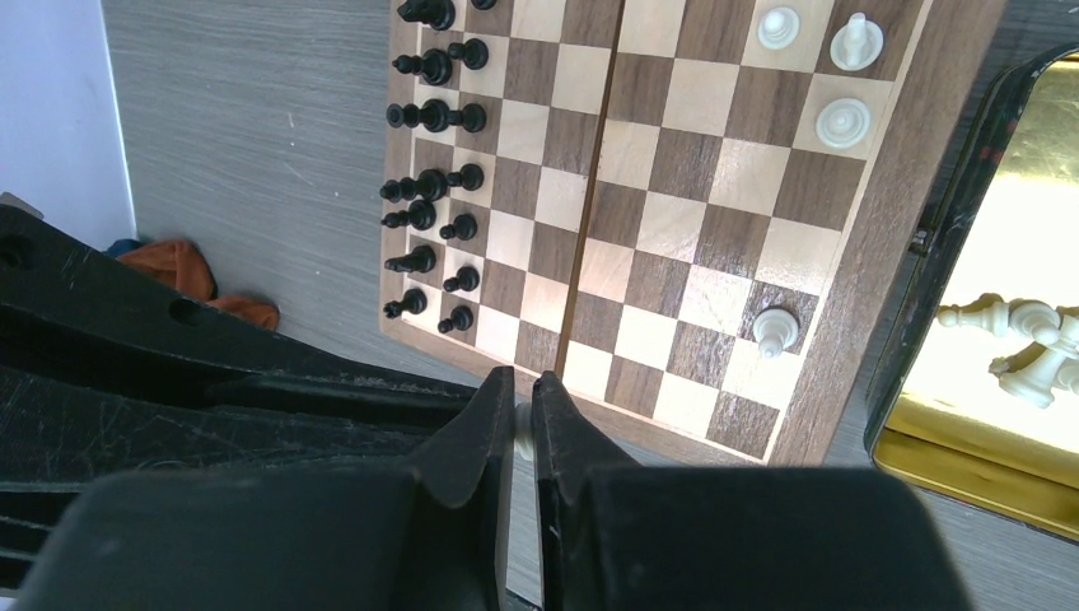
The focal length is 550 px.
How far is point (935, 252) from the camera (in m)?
0.212
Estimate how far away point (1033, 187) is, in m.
0.221
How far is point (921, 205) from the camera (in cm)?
22.3
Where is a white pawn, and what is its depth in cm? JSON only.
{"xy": [986, 318], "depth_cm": 23.7}
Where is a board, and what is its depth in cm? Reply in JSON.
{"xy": [668, 204], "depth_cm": 27.1}
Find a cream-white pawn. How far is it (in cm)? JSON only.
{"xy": [776, 323], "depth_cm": 25.5}
